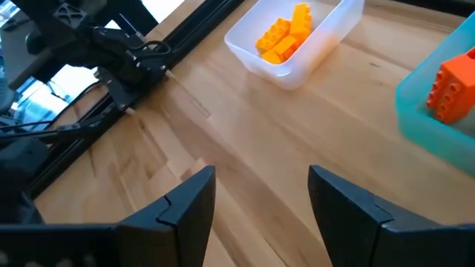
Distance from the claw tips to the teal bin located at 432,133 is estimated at 18.9 cm.
